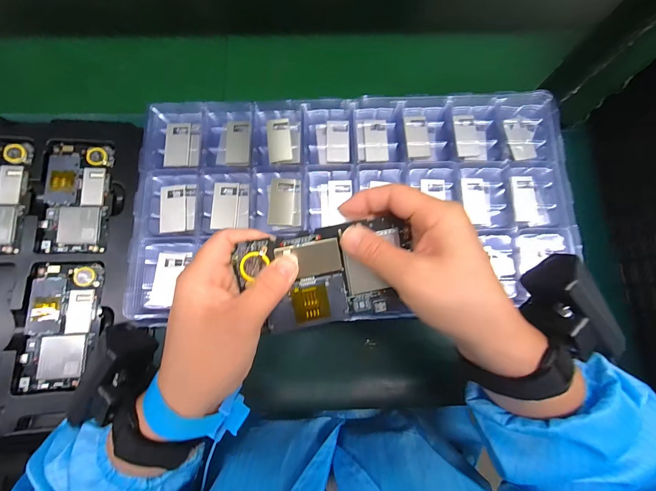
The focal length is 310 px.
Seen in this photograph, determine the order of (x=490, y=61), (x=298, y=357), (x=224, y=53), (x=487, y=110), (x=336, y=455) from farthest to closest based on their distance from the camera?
(x=490, y=61)
(x=224, y=53)
(x=298, y=357)
(x=487, y=110)
(x=336, y=455)

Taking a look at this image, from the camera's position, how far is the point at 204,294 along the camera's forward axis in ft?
0.624

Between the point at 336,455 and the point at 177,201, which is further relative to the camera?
the point at 177,201

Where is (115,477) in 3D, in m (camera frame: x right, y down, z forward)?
(-0.140, 0.153, 0.205)

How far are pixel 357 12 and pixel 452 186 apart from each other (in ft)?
1.857

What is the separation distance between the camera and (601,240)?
1.328 ft

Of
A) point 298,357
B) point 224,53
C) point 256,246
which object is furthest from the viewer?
point 224,53

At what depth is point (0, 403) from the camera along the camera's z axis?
0.977ft

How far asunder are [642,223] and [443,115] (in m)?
0.271

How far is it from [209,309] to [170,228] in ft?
0.405

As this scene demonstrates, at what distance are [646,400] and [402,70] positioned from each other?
2.090ft

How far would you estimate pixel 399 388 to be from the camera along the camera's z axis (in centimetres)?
34.7

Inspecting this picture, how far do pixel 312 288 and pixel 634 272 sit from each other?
1.312ft

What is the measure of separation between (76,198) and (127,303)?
0.632 ft

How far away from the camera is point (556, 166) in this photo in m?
0.293

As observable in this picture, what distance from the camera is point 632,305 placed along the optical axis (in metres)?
0.368

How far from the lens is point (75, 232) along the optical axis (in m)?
0.348

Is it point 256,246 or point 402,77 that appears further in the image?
point 402,77

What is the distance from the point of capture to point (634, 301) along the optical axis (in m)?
0.366

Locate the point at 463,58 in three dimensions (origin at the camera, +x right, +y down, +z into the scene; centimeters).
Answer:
(26.7, -37.1, 61.7)

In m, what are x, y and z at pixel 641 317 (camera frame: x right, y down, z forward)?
(0.360, 0.083, 0.359)

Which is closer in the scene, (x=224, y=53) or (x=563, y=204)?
(x=563, y=204)

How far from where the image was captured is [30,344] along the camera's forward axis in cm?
31.7
